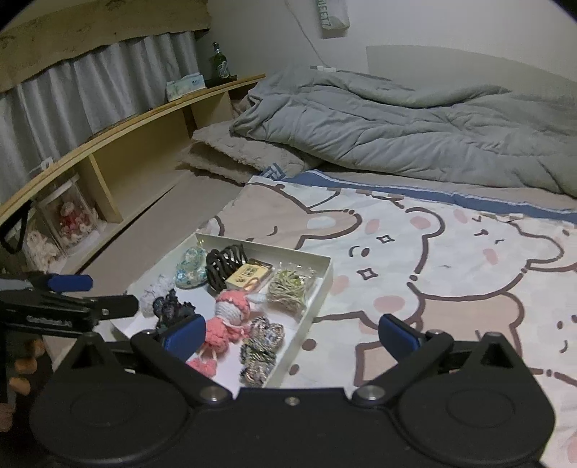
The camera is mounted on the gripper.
If you measured straight from point (385, 260) to point (302, 280) with a ruler, what would you get? Use inches. A rough figure will do. Reply in plain English. Somewhere around 6 inches.
Please identify which of point (280, 98) and point (302, 280) is nearest the camera. Reply in plain English. Point (302, 280), it seems.
Camera-to-point (385, 260) range? Use inches. A rough figure will do. Reply in plain English. The camera is 18 inches from point (385, 260).
